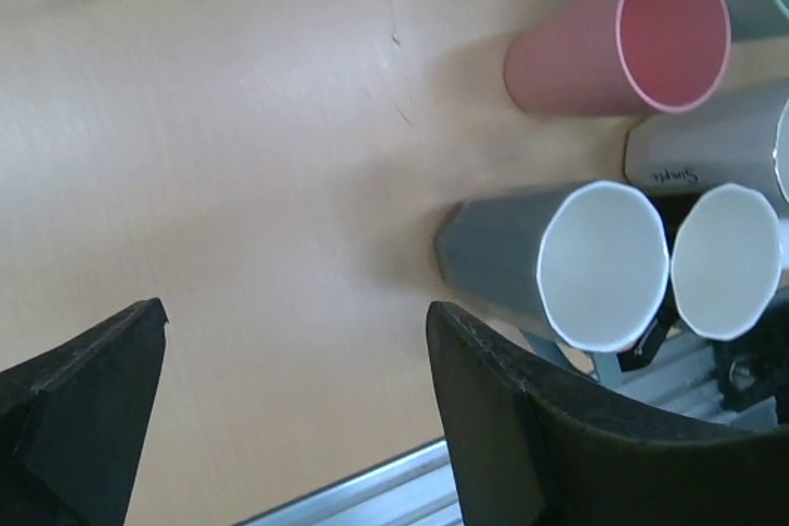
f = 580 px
Input: Should the operator aim the camera further right or left to push the pink cup out of the frame sooner?
Output: left
Input: To reach the pink cup from the image centre, should the gripper move away from or towards the image's right edge?
Output: towards
